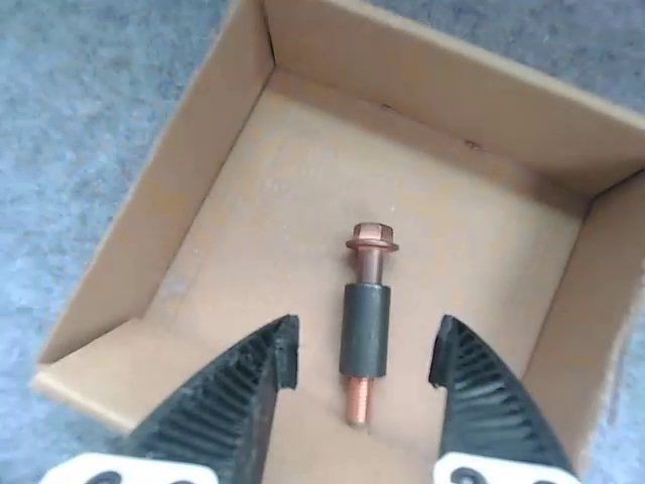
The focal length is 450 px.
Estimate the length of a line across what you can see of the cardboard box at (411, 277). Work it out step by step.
Physical size ≈ 15.4 cm
Edges: (139, 179), (619, 352)
Size in the image = √((619 - 139)² + (352 - 179)²) = 510 px
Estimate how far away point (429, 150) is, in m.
0.193
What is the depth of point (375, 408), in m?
0.176
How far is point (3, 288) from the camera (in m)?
0.186
